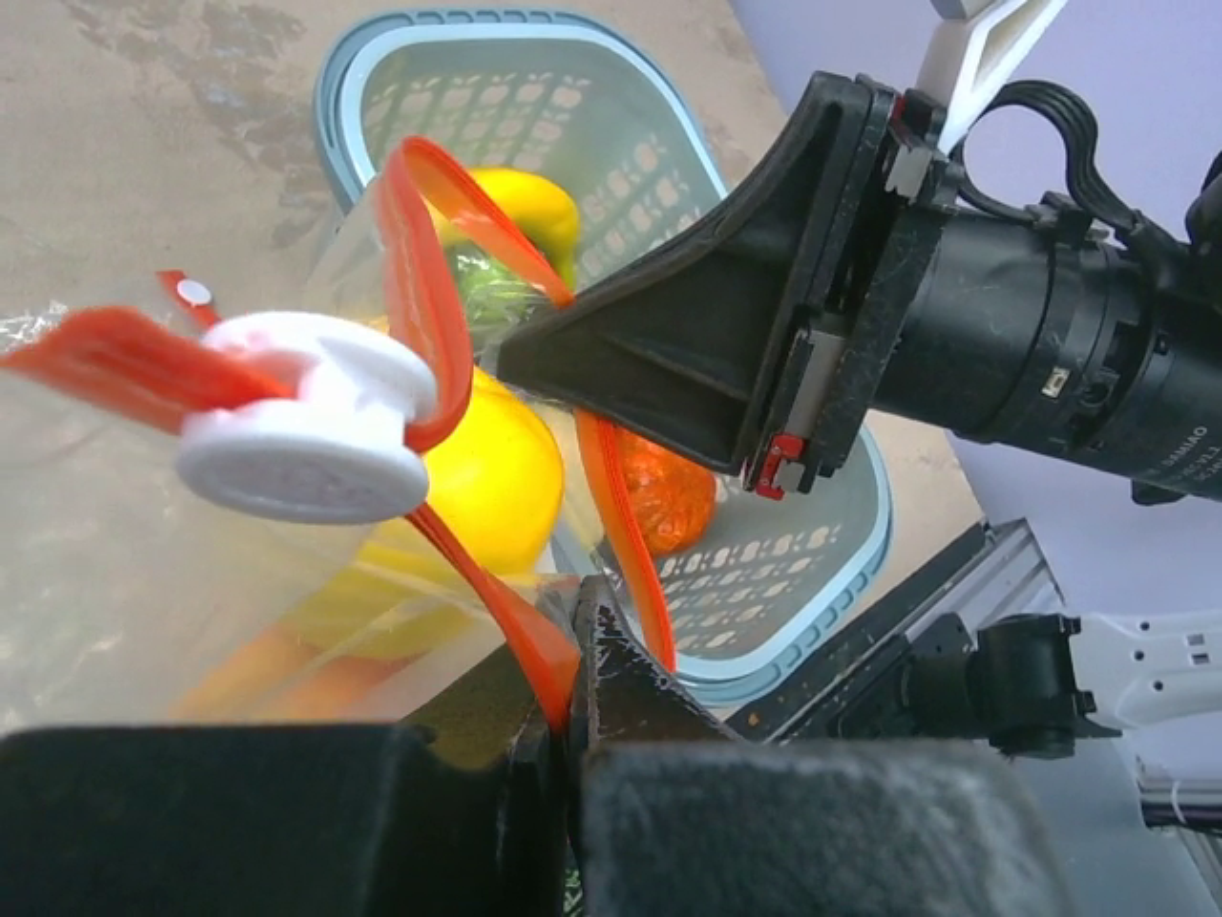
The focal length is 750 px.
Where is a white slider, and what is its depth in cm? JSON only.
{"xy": [319, 457], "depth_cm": 8.3}
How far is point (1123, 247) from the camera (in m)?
0.185
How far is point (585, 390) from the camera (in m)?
0.220
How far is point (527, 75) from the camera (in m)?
0.348
